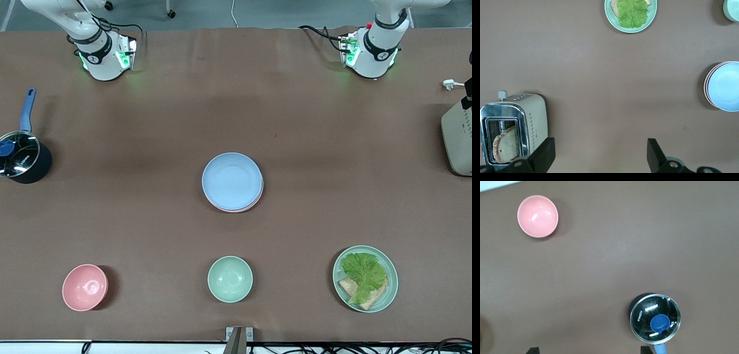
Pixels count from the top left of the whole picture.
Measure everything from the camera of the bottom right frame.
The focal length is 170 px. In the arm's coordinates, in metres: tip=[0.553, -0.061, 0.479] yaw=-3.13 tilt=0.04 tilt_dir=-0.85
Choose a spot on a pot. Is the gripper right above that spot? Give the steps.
Pot: pixel (655, 319)
Where the gripper would land: (600, 291)
Error right in the picture ≈ 0.171 m
Error up in the picture ≈ -0.075 m
Picture right, in the arm's axes = (cos(yaw), sin(yaw)) = (cos(-3.13), sin(-3.13)) = (-1.000, -0.012)
Picture up, in the arm's axes = (-sin(yaw), cos(yaw)) = (0.012, -1.000)
Move = error right × picture right + error up × picture up = 0.171 × (-1.000, -0.012) + (-0.075) × (0.012, -1.000) = (-0.172, 0.073) m
Target = tip + move = (0.553, -0.061) + (-0.172, 0.073) = (0.381, 0.012) m
Distance to move = √((-0.172)² + 0.073²) = 0.187 m
Lined up (within 0.02 m)? 0.187 ≥ 0.02, so no
